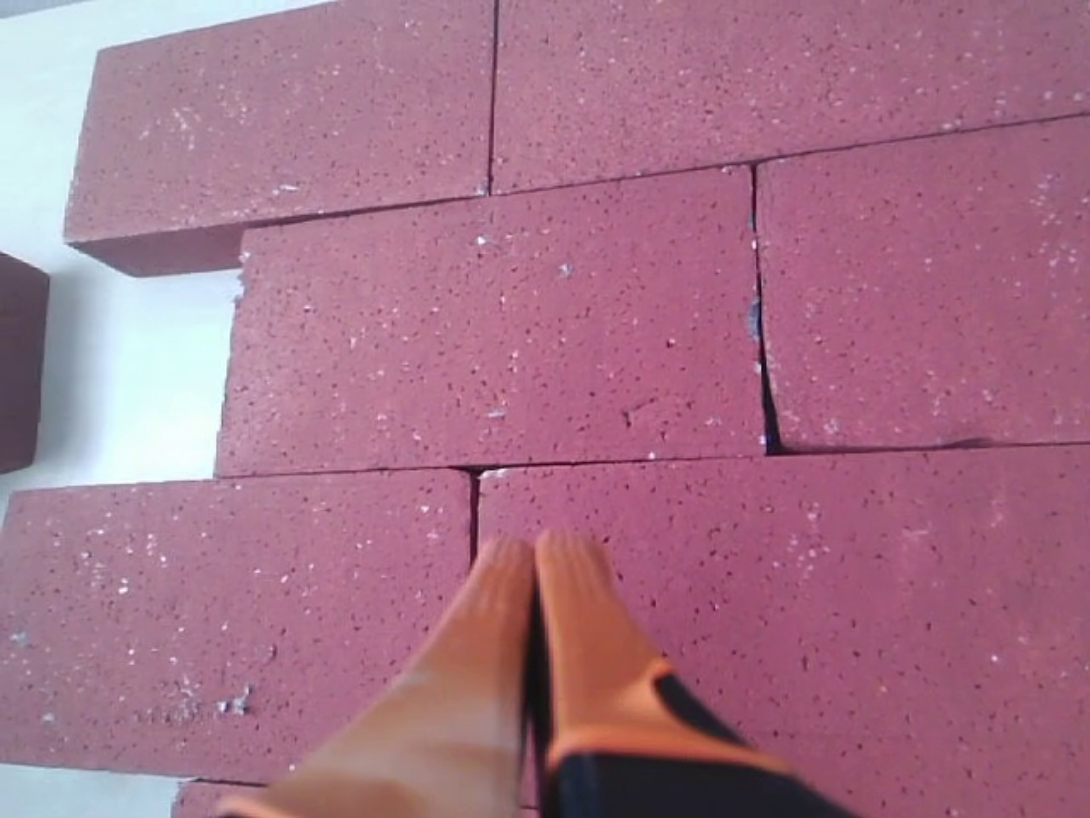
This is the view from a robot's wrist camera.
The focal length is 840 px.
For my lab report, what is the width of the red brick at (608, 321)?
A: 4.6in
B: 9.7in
A
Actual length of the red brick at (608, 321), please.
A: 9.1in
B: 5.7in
A
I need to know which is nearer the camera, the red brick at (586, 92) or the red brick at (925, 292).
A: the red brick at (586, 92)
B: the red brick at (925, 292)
B
